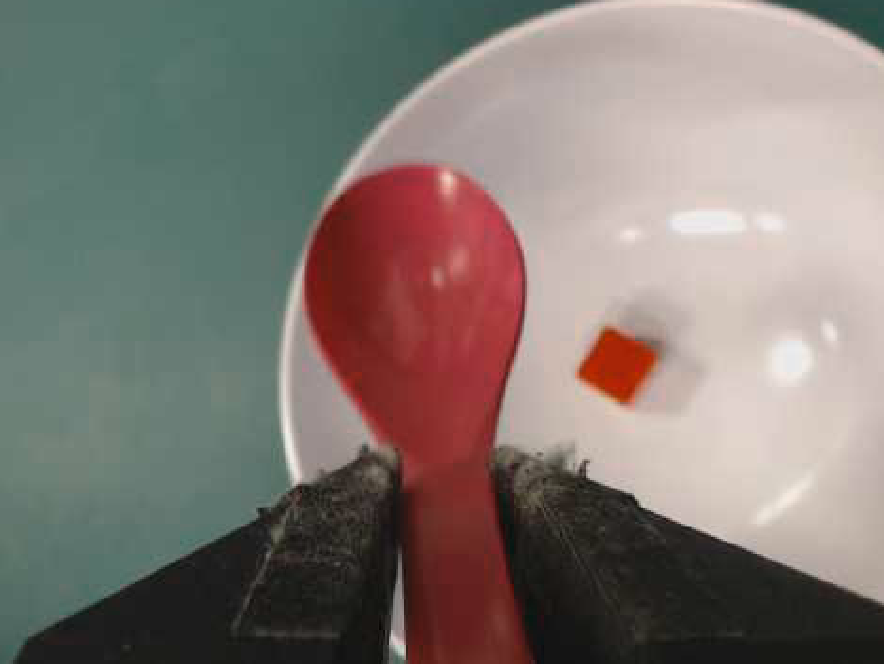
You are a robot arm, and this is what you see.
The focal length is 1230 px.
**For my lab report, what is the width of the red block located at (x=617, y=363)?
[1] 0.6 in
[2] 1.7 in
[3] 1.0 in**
[1] 0.6 in

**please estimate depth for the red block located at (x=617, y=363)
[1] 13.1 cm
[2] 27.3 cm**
[2] 27.3 cm

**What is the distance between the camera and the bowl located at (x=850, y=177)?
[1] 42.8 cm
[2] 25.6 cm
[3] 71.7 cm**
[2] 25.6 cm

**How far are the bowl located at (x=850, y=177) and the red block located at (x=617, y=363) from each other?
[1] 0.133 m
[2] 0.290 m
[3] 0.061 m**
[3] 0.061 m

